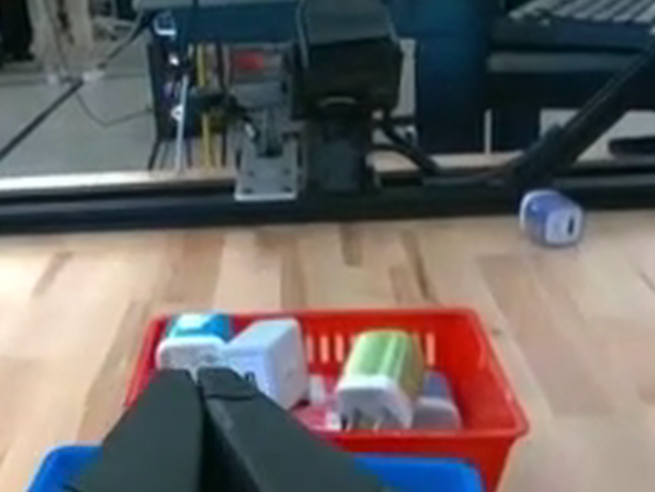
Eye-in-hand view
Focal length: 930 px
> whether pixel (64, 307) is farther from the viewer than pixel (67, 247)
no
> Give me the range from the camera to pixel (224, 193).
31.1 inches
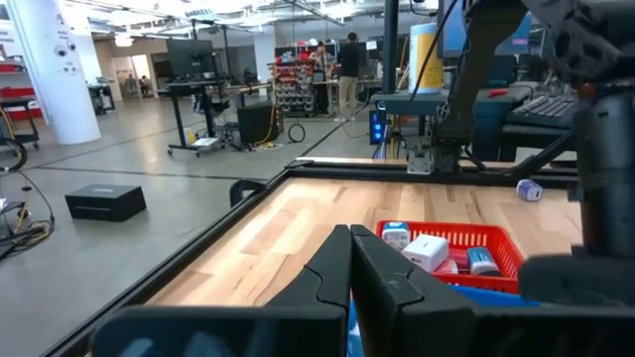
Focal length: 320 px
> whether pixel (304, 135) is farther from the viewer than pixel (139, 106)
no
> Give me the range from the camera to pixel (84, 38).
187.0 inches
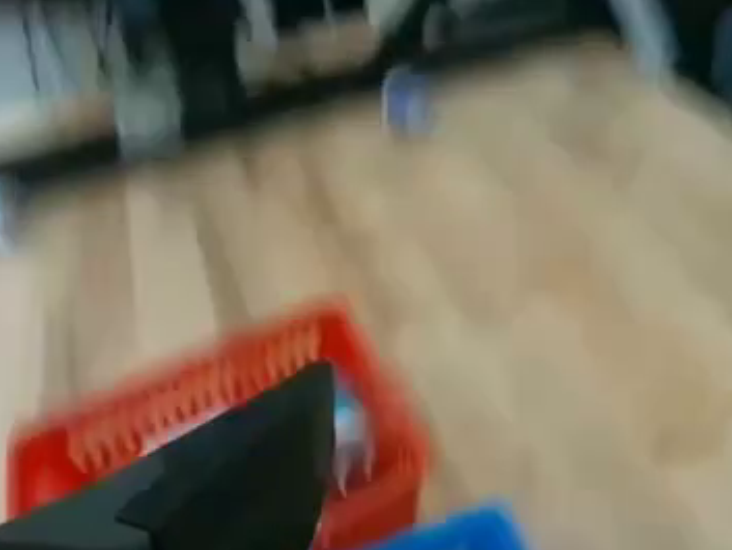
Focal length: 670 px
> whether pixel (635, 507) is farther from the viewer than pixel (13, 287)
no
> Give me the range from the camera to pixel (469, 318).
15.2 inches
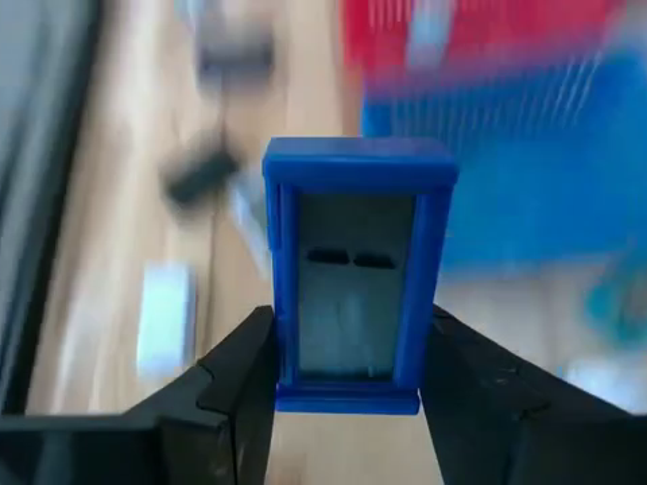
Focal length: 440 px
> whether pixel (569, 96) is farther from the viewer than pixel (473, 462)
yes
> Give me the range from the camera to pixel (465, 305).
10.8 inches
